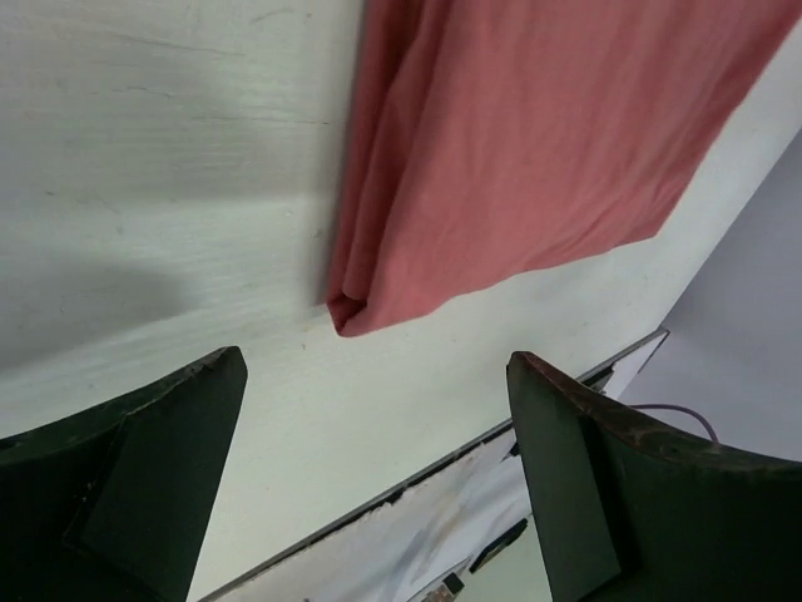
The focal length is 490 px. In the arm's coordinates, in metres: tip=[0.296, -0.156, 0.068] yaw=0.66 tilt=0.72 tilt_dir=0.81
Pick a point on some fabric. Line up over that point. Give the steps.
Fabric: at (530, 134)
Where the gripper would land: (283, 274)
Error right in the picture ≈ 0.086 m
Error up in the picture ≈ 0.039 m
Picture right, in the arm's axes = (cos(yaw), sin(yaw)) = (cos(0.66), sin(0.66)) = (0.790, 0.613)
Picture up, in the arm's axes = (-sin(yaw), cos(yaw)) = (-0.613, 0.790)
Move = error right × picture right + error up × picture up = 0.086 × (0.790, 0.613) + 0.039 × (-0.613, 0.790) = (0.044, 0.084) m
Goal = tip + move = (0.296, -0.156) + (0.044, 0.084) = (0.340, -0.072) m
Distance to move = √(0.044² + 0.084²) = 0.095 m
Lined up before moving (within 0.02 m)? 0.095 ≥ 0.02, so no
